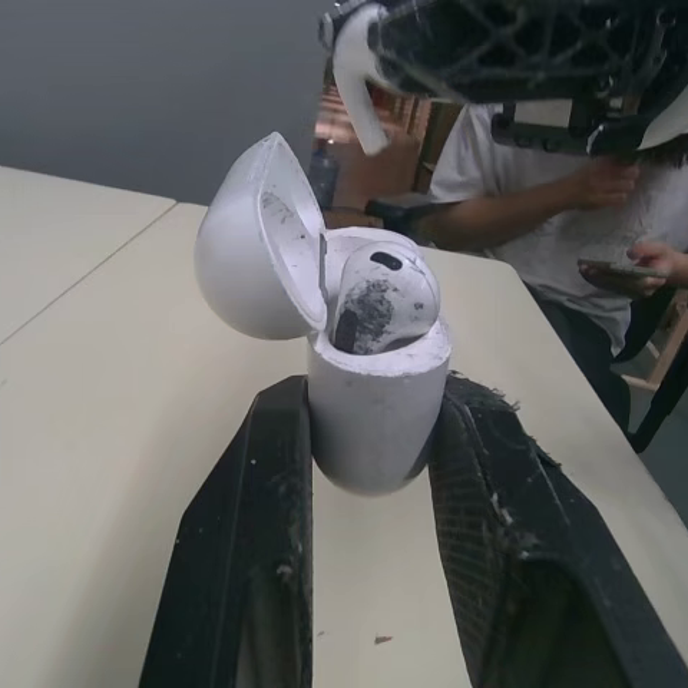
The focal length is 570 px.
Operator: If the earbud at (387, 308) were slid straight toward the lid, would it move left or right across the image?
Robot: left
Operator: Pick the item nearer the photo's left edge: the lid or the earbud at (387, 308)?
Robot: the lid
